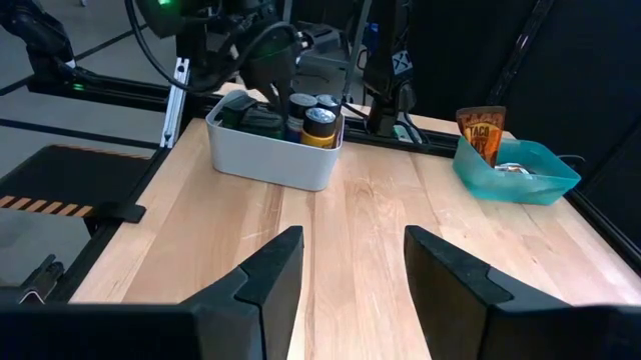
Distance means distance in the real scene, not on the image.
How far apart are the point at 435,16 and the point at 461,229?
1.079 meters

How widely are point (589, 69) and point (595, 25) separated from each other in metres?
0.148

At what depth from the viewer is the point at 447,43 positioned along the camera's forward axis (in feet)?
4.171

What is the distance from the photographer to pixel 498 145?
1.878 feet

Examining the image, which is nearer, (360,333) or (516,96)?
(360,333)

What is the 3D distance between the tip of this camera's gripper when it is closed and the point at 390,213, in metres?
0.389

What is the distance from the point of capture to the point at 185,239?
37.7 centimetres

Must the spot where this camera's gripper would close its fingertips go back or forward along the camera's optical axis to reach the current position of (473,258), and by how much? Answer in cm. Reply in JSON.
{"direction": "back", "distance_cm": 3.0}

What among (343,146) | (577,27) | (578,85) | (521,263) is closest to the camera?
(521,263)

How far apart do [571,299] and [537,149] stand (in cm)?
32.8

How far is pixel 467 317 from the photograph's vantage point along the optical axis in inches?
2.62

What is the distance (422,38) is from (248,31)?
1170 millimetres

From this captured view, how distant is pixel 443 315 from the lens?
7.7 cm

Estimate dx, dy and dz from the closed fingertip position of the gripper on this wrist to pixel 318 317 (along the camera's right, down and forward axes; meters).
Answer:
(-0.015, 0.122, 0.223)

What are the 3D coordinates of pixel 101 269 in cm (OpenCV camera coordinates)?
(-22.6, 9.0, 32.7)

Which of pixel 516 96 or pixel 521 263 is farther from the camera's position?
pixel 516 96

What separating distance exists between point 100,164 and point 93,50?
147.6cm

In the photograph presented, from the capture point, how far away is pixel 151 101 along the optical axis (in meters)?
0.584

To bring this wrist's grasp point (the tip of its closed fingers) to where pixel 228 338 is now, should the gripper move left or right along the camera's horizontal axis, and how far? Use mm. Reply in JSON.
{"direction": "left", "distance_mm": 24}

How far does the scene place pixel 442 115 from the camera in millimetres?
1400

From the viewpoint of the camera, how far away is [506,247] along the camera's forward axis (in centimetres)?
47.4

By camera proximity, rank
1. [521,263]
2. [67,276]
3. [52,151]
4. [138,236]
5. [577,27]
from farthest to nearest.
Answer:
[52,151] → [577,27] → [521,263] → [138,236] → [67,276]

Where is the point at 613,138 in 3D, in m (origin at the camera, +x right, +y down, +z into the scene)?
(1.146, -0.170, 1.261)

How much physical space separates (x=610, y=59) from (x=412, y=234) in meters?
1.471

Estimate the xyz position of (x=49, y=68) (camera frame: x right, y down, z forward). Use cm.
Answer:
(-46.8, -19.4, 54.6)

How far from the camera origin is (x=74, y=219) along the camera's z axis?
1.326 meters

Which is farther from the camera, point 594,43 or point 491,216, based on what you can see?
point 594,43
